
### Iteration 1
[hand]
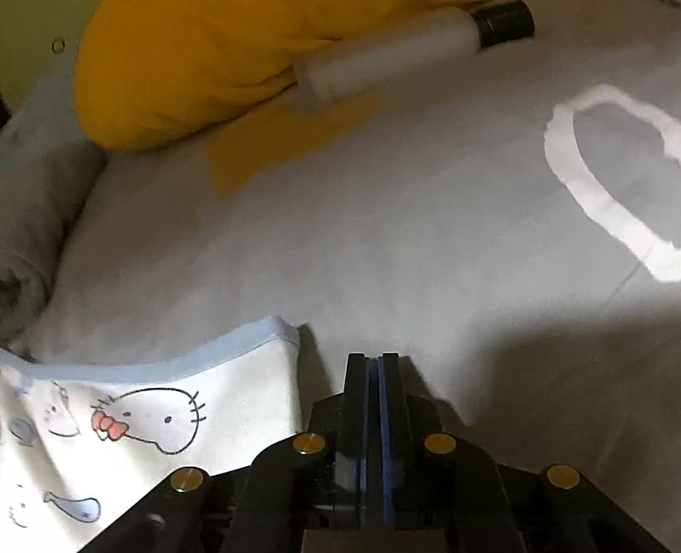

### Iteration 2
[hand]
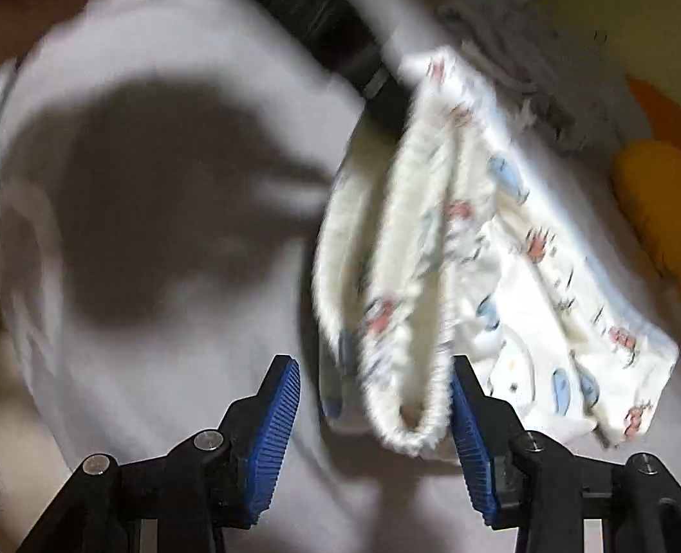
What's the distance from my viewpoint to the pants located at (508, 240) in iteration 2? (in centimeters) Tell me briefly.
Roughly 19.3 centimetres from the viewpoint.

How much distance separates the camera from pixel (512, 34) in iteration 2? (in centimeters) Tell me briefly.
Close to 44.3 centimetres.

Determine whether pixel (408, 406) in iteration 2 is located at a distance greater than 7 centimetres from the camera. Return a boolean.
true

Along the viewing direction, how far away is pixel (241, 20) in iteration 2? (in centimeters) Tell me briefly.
It's about 20.4 centimetres away.

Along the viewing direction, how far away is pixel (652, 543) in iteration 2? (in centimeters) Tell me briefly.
That's 4.0 centimetres.

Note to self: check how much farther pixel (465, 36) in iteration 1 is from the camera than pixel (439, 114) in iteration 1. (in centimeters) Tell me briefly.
Around 3.6 centimetres deeper.

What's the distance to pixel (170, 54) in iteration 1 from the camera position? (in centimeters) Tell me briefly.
Estimated at 23.2 centimetres.

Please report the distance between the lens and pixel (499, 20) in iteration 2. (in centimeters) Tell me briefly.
The depth is 45.6 centimetres.

